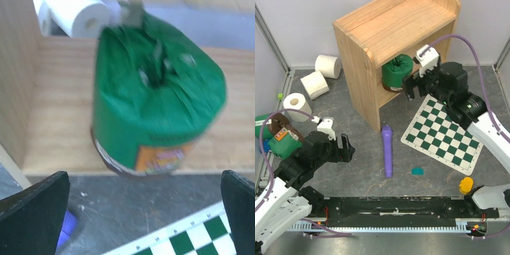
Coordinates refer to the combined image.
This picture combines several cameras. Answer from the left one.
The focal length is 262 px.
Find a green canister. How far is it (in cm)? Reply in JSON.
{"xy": [158, 90], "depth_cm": 19.7}
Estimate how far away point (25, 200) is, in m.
0.10
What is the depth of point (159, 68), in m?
0.21
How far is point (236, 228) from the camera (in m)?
0.12
